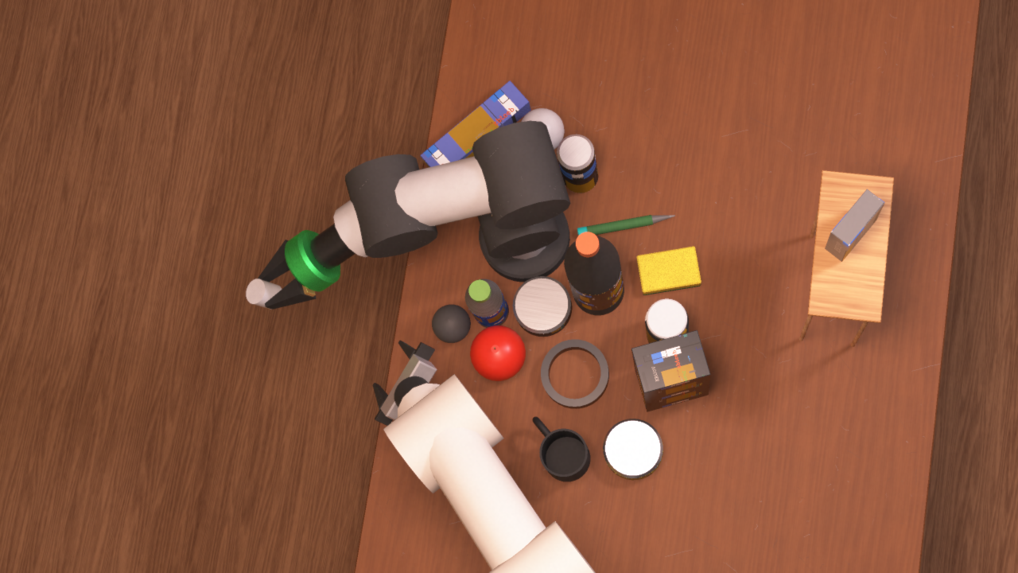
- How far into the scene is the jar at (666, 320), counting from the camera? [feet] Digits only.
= 7.7
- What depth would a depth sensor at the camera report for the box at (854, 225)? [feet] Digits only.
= 6.8
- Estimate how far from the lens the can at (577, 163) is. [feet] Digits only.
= 7.8
